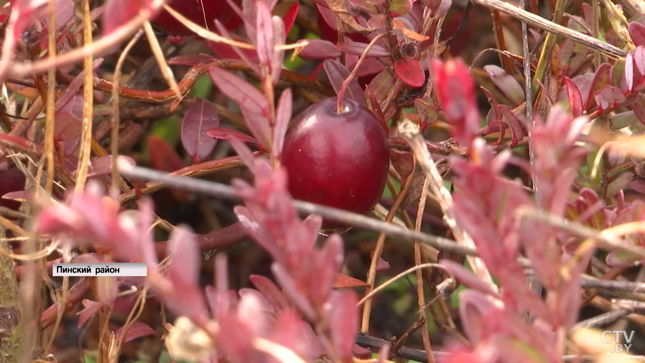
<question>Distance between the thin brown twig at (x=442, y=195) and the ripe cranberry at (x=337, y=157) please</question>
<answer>1.2 inches</answer>
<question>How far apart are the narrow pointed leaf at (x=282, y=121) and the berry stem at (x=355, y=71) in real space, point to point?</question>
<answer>1.4 inches</answer>
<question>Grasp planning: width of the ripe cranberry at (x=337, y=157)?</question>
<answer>0.6 inches</answer>
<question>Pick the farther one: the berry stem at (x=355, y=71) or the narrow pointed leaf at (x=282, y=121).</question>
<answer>the berry stem</answer>
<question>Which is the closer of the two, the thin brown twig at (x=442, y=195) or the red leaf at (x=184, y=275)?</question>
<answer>the red leaf</answer>
